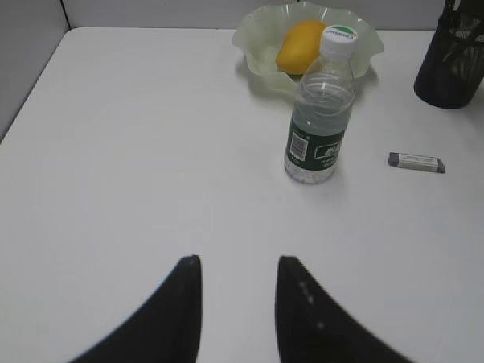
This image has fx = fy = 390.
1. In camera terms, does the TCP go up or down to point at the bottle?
Up.
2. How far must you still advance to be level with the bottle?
10.9 inches.
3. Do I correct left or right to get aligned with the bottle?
Right.
